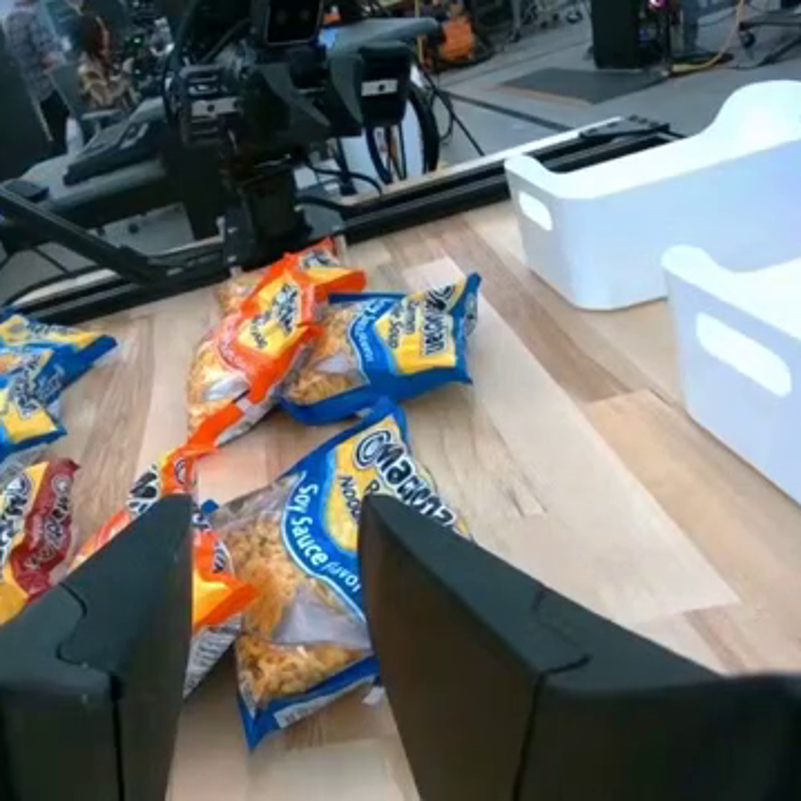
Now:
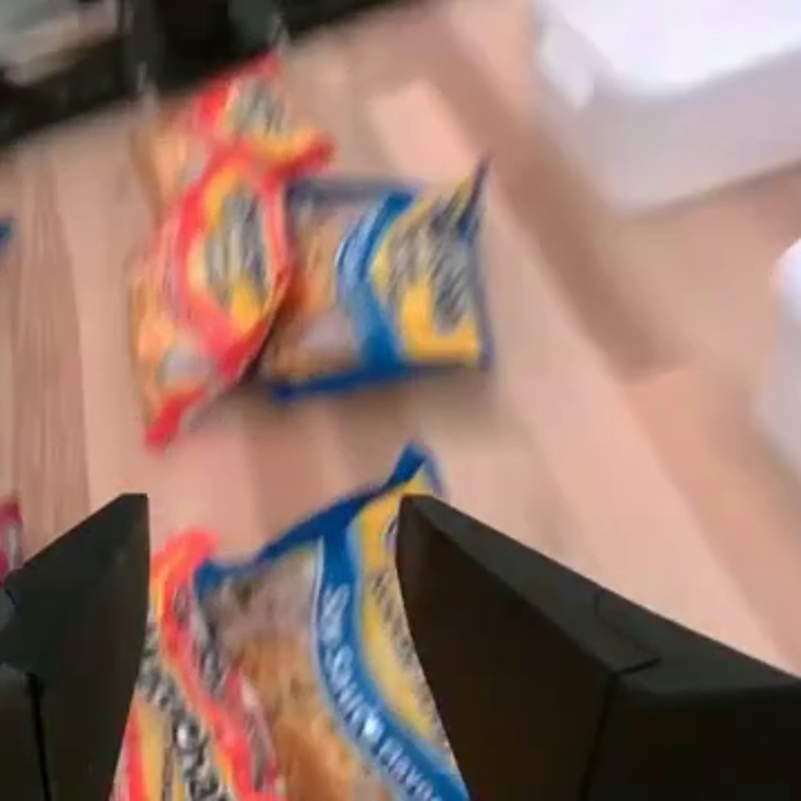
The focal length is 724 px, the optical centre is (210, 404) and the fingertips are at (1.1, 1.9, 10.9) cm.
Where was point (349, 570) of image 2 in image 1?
[322, 476]
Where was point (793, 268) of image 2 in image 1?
[666, 263]
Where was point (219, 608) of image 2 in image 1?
[218, 517]
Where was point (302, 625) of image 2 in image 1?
[277, 510]
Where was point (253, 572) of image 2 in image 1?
[248, 495]
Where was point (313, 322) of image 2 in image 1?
[328, 359]
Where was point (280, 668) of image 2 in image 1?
[253, 535]
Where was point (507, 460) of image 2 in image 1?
[479, 449]
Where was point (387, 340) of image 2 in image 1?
[384, 361]
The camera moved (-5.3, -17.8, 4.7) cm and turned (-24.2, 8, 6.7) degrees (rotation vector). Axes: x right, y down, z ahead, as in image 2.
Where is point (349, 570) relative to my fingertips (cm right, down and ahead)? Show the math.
In image 1: (322, 476)
Lens distortion: small
With the camera's turn undone = (322, 476) rotated by (24.2, -8, -6.7) degrees = (211, 154)
Shift in y = 154 - 570 = -416 px
Pixels from centre = 154 - 404 = -250 px
Depth = (focal length × move down - pixels from centre × move ahead) / shift = (724 × (-17.8) - (-250) × 4.7) / (-416) = (-12887.2 - (-1175)) / (-416) = -11712.2 / (-416) = 28.2 cm
Right of the camera = (x - centre x) × depth / focal length = (349 - 210) × 28.2 / 724 = 5.4 cm
Down from the camera = (y - centre y) × depth / focal length = (570 - 404) × 28.2 / 724 = 6.5 cm
Offset = (right, down, depth) - fingertips = (5.4, 6.5, 28.2) - (1.1, 1.9, 10.9) = (4.3, 4.6, 17.3) cm
Would the fingertips close on that exact spot? no
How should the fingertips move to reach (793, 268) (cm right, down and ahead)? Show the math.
In image 1: (666, 263)
Lens distortion: small
With the camera's turn undone = (666, 263) rotated by (24.2, -8, -6.7) degrees = (571, -136)
Shift in y = -136 - 268 = -404 px
Pixels from centre = -136 - 404 = -540 px
Depth = (focal length × move down - pixels from centre × move ahead) / shift = (724 × (-17.8) - (-540) × 4.7) / (-404) = (-12887.2 - (-2538)) / (-404) = -10349.2 / (-404) = 25.6 cm
Right of the camera ≈ 20.9 cm
Down from the camera ≈ -4.9 cm
Offset = (right, down, depth) - fingertips = (20.9, -4.9, 25.6) - (1.1, 1.9, 10.9) = (19.8, -6.8, 14.7) cm
Would the fingertips close on that exact spot? no
